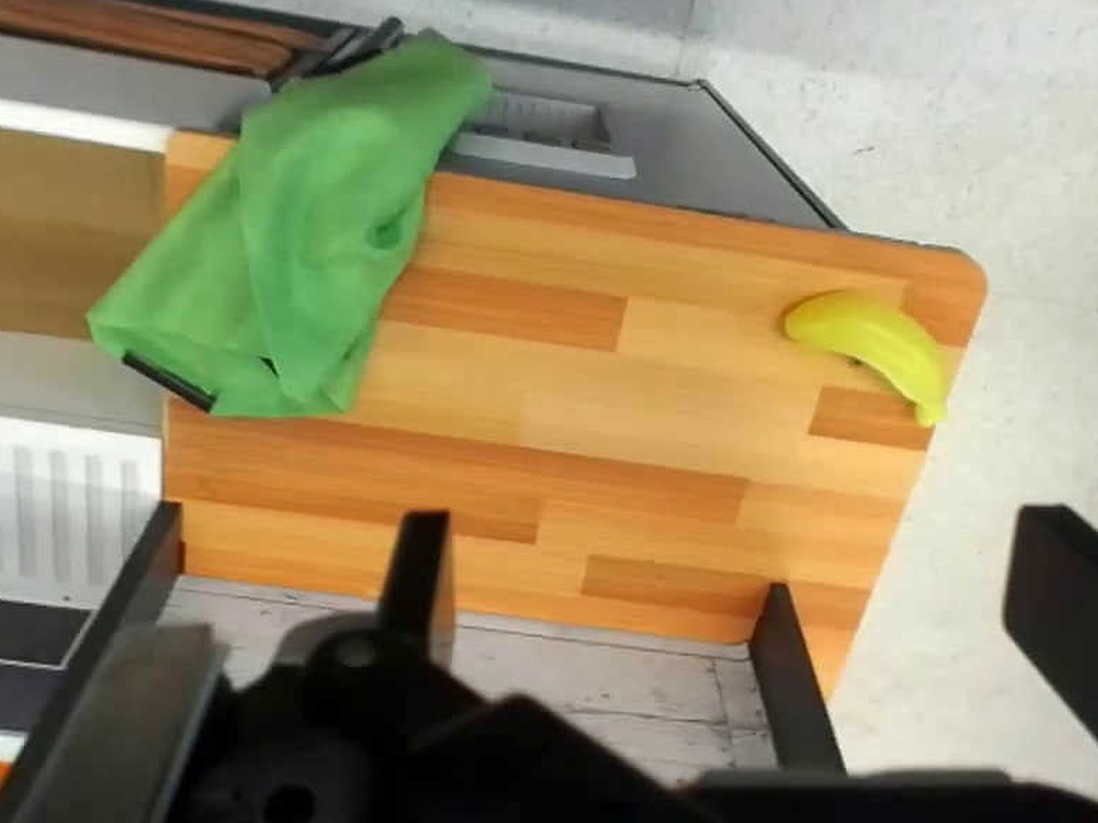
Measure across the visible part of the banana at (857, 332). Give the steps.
Actual size ≈ 8.3 cm
Edges: (809, 300), (946, 391)
Apparent size = √((946 − 809)² + (391 − 300)²) = 164 px
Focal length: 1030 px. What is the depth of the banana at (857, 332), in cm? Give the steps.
Depth = focal length × actual size / apparent size = 1030 × 8.3 / 164 = 52.1 cm
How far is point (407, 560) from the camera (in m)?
0.137
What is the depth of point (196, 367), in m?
0.507
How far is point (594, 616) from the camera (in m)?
0.598
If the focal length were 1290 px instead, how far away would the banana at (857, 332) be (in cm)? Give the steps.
Depth = focal length × actual size / apparent size = 1290 × 8.3 / 164 = 65.3 cm
